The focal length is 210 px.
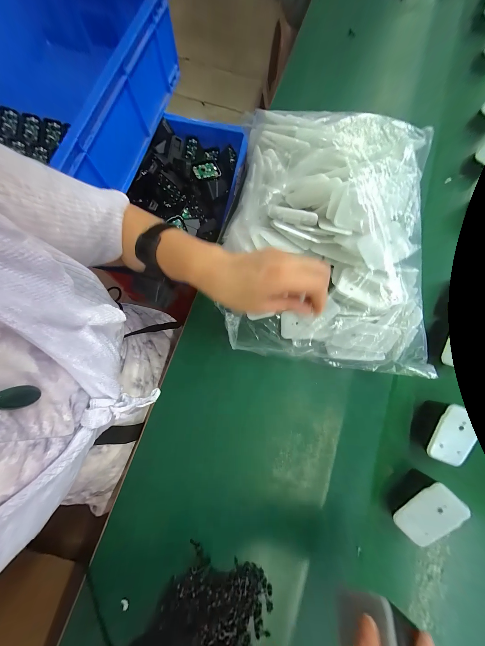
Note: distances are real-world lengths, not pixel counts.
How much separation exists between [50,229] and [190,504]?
0.41 metres

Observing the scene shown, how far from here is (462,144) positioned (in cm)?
37.4

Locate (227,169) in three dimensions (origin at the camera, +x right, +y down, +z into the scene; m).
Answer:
(-0.039, -0.396, 0.530)

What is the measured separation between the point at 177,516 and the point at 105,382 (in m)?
0.27

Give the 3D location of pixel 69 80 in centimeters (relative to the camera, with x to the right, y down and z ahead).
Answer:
(-44.7, -62.8, 53.2)

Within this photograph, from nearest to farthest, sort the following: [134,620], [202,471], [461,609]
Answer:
[134,620], [202,471], [461,609]

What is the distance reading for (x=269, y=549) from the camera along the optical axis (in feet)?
0.95

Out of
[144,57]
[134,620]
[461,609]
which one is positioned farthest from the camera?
[461,609]

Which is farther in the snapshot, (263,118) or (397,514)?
(263,118)

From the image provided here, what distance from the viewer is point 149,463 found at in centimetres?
35.6

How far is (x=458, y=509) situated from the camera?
21.6 centimetres

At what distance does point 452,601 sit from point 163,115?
137.5 cm

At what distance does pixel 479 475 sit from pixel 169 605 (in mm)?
1037

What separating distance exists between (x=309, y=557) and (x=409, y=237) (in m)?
0.44

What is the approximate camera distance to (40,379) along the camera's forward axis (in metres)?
0.16

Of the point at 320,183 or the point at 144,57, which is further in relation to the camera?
the point at 144,57

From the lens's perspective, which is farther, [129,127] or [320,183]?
[129,127]

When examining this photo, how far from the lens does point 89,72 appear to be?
1.666ft

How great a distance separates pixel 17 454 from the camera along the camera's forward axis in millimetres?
156

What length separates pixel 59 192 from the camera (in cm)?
18.3

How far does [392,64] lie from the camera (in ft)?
1.76

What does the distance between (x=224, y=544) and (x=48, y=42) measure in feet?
3.54

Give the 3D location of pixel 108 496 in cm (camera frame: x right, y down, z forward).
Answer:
(-21.0, 27.1, 32.1)
